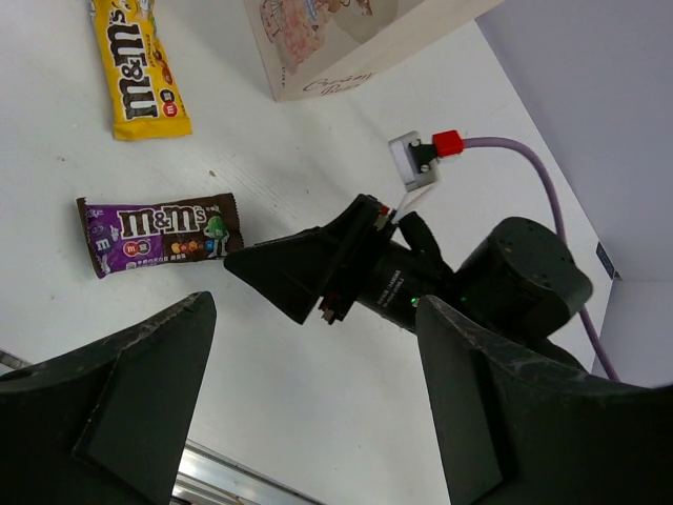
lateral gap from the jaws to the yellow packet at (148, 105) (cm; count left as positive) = +14.4
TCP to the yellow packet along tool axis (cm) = 22.6
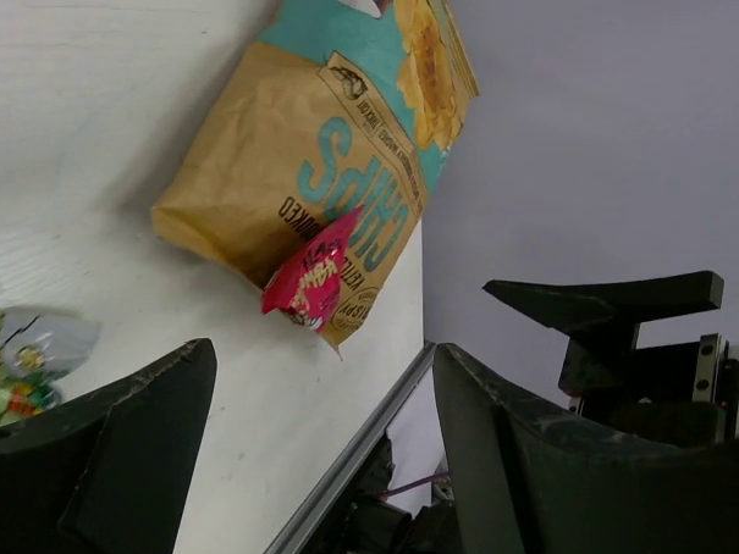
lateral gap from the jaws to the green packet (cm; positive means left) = +11.9
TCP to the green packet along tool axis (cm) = 1.7
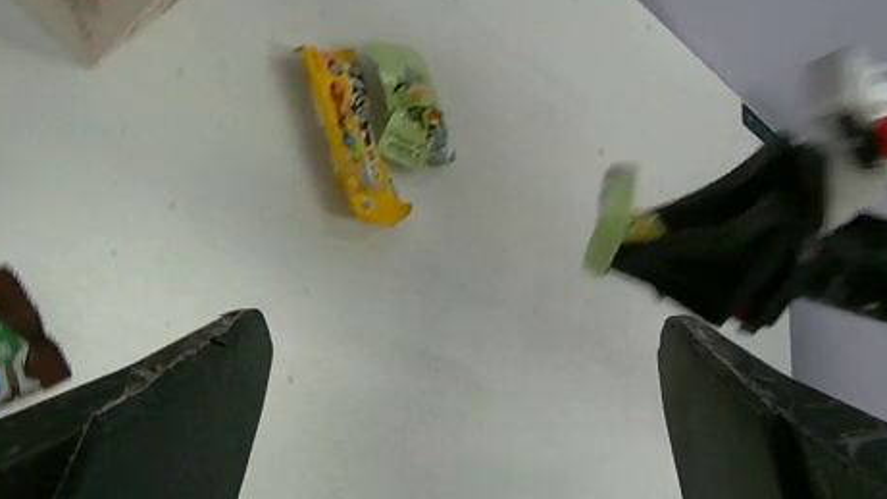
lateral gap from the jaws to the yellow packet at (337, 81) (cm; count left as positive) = +9.3
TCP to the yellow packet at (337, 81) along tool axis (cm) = 30.3
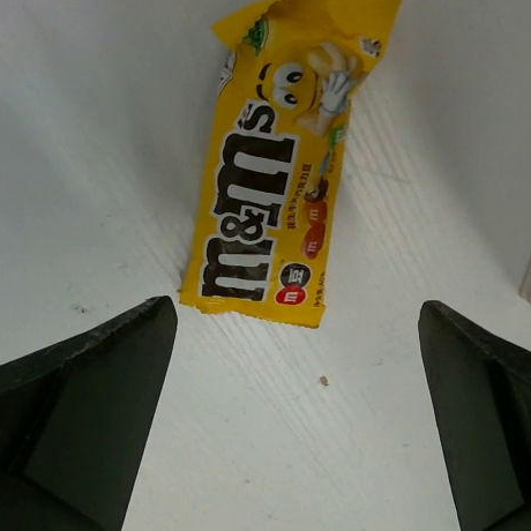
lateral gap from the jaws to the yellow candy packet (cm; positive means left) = -0.3
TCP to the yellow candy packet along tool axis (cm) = 6.4
